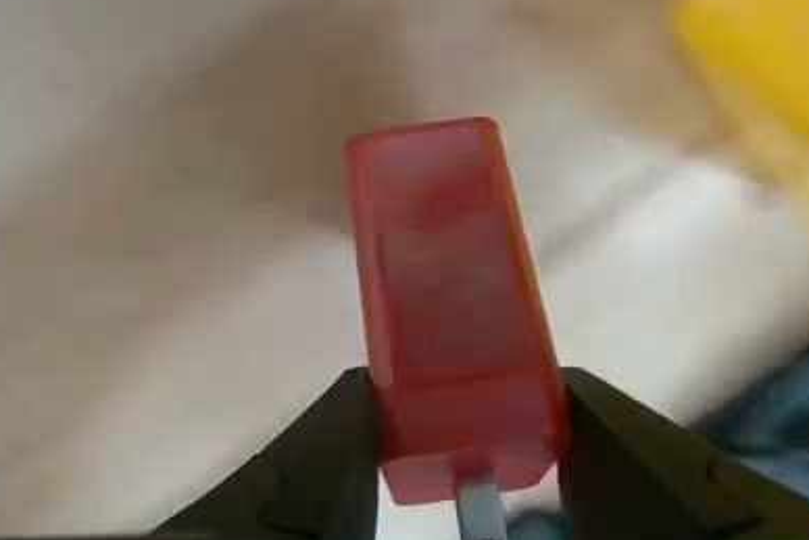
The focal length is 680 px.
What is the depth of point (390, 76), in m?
0.13
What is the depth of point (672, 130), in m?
0.17
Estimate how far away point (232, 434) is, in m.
0.18
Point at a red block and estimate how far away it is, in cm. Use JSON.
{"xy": [449, 307], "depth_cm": 9.5}
